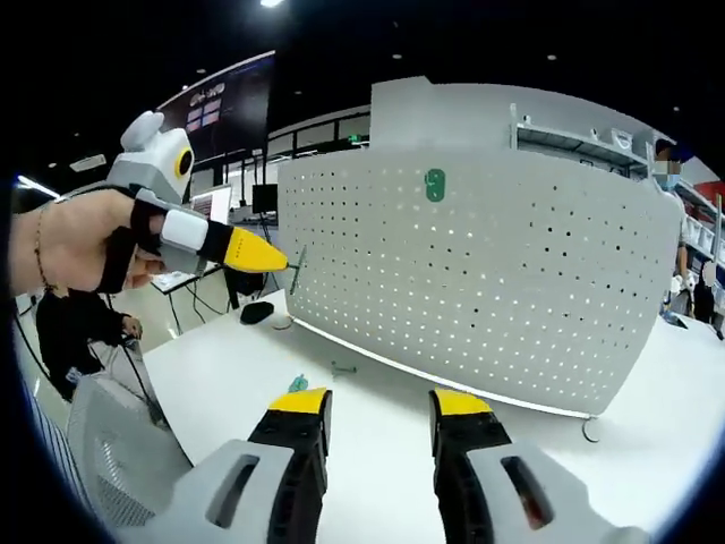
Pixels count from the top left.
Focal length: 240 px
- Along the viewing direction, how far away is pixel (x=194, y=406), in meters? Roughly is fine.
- Somewhere near 0.27 m.
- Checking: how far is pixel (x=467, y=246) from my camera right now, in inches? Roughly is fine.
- Close to 12 in.
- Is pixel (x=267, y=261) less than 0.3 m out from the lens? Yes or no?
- yes
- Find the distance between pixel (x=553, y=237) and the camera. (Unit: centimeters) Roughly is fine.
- 23 cm.
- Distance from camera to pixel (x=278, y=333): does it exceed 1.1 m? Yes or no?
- no
